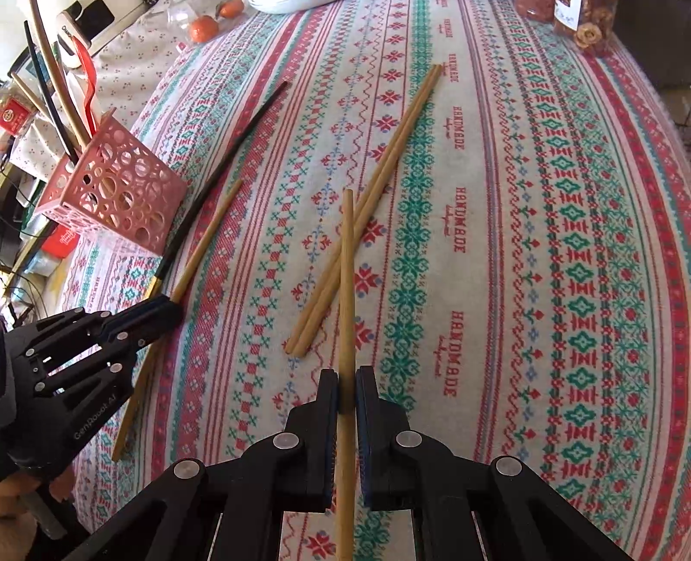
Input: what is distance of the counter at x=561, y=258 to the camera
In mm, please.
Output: Roughly 139 mm
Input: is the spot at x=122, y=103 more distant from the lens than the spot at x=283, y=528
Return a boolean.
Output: True
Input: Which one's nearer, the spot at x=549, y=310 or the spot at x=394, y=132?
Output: The spot at x=549, y=310
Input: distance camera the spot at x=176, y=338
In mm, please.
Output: Roughly 194 mm
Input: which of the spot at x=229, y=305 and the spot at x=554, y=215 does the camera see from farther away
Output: The spot at x=229, y=305
